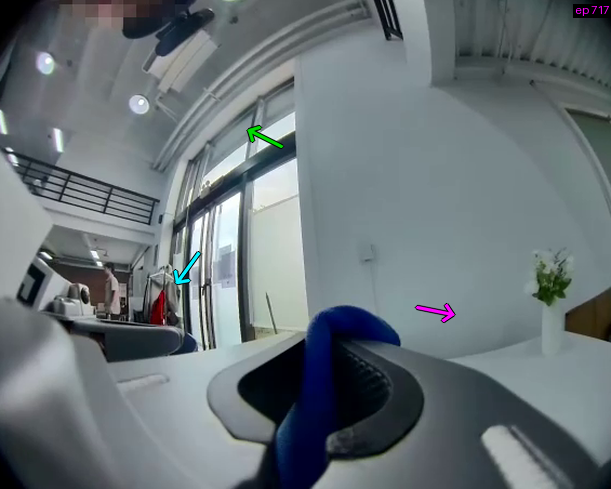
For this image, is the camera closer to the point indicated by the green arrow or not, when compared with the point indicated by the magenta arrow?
no

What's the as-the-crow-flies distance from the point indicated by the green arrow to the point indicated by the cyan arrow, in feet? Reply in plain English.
About 10 feet apart.

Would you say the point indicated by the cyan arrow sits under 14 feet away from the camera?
yes

